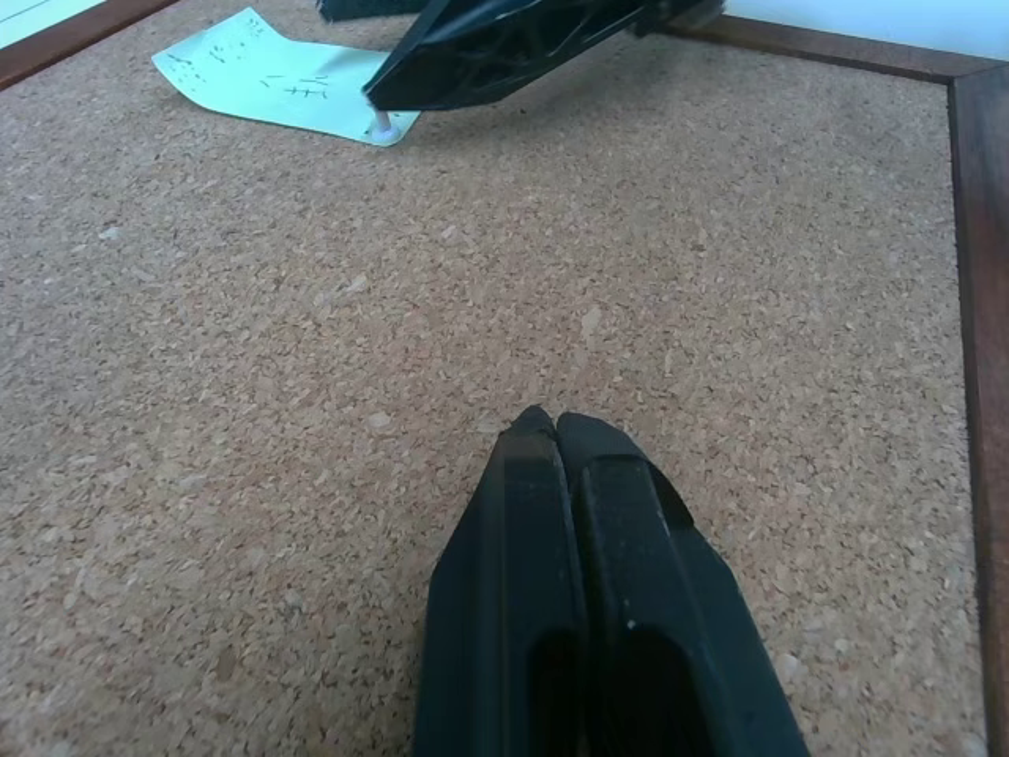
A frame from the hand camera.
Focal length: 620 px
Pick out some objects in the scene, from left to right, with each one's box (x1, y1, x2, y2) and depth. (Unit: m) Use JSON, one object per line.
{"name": "light green paper note", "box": [153, 8, 419, 147], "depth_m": 0.189}
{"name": "white push pin", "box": [370, 110, 402, 145], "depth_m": 0.167}

